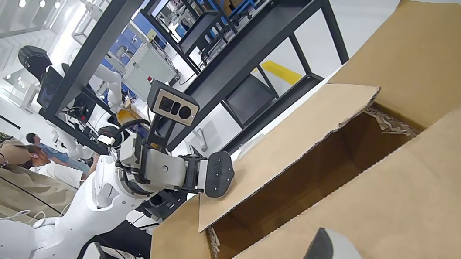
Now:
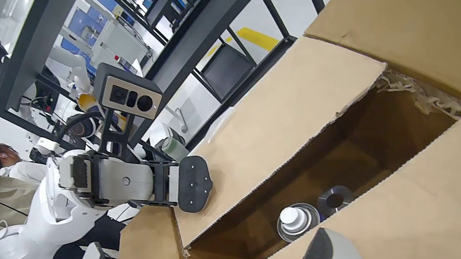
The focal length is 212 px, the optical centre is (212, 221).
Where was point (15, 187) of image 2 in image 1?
[49, 184]
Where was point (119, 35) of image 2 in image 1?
[151, 58]
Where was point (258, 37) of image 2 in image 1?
[282, 71]
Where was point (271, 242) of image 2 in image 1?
hidden
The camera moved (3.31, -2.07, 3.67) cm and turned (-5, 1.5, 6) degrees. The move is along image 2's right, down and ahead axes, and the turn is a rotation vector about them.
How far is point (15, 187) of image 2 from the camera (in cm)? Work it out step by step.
Same point in image 1: (49, 184)
Lens distortion: too large to triangulate
Estimated depth ≈ 62.9 cm
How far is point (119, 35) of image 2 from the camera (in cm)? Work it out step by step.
Same point in image 1: (151, 58)
Lens distortion: too large to triangulate
Estimated depth ≈ 251.8 cm
